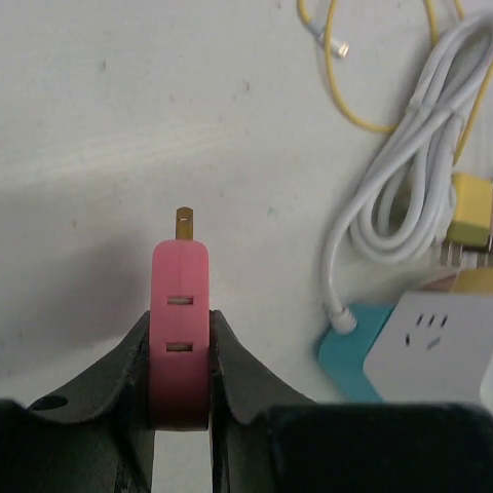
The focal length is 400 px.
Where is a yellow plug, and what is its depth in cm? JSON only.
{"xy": [469, 230], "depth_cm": 26.2}
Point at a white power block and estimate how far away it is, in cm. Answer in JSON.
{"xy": [446, 348], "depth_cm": 19.7}
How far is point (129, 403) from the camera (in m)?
0.078
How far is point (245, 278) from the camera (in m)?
0.221
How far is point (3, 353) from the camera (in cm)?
17.2
